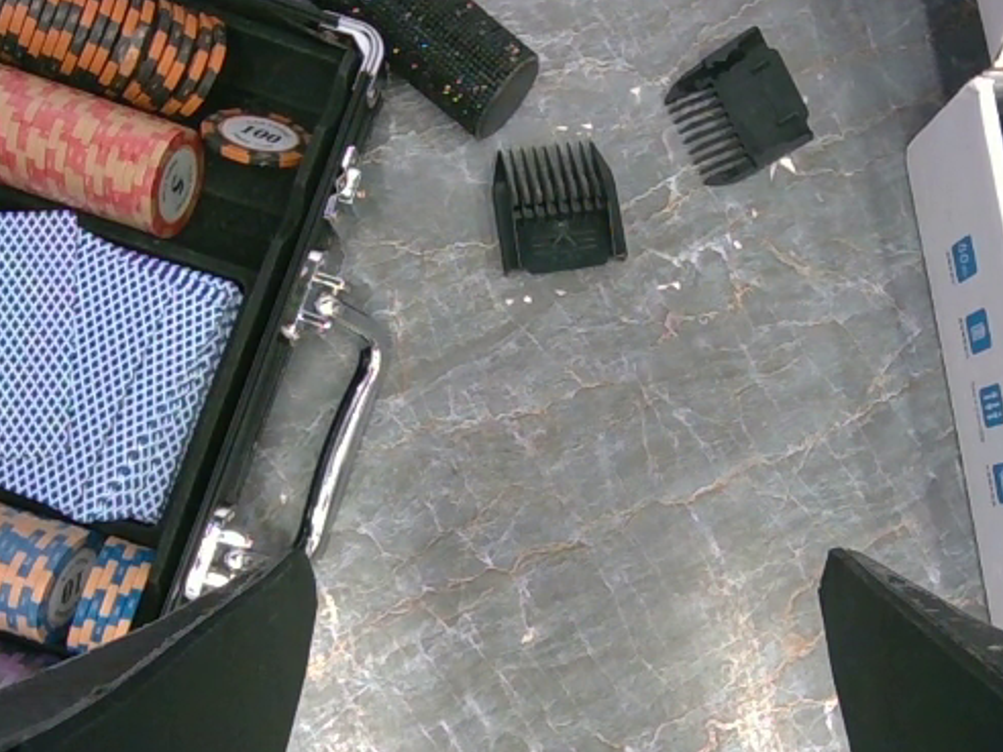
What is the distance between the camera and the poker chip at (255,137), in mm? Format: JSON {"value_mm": 319}
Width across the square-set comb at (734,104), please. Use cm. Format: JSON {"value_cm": 4.8}
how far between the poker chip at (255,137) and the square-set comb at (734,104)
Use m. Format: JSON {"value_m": 0.187}
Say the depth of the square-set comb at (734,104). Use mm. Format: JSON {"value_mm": 358}
